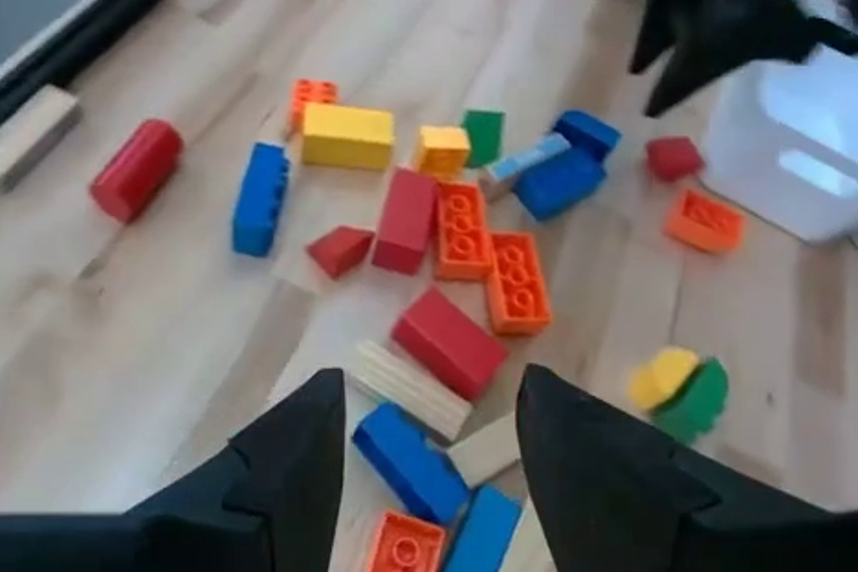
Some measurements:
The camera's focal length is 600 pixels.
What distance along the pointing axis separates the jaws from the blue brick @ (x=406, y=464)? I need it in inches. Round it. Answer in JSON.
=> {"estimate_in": 6}
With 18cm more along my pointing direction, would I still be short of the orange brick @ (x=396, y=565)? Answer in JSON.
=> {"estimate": false}
